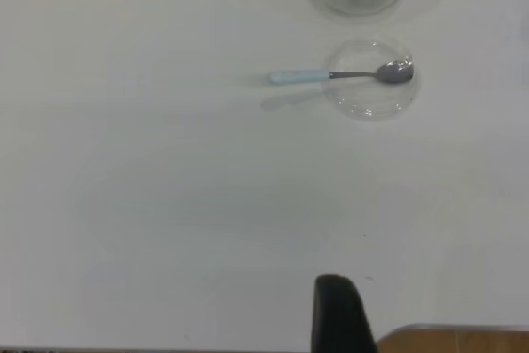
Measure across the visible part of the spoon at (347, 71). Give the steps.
Physical span ≈ 13.5 cm
Edge pixels: (271, 73), (413, 71)
Span in the image = sqrt((413 - 271)^2 + (73 - 71)^2) = 142 px
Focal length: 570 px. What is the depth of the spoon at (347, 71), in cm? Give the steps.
Distance from the camera = focal length * physical span / span in the image = 570 * 13.5 / 142 = 54.2 cm
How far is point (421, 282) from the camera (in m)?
0.47
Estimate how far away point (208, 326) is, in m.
0.46
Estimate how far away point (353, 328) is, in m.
0.10
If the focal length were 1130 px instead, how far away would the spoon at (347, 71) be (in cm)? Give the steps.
Distance from the camera = focal length * physical span / span in the image = 1130 * 13.5 / 142 = 107.4 cm
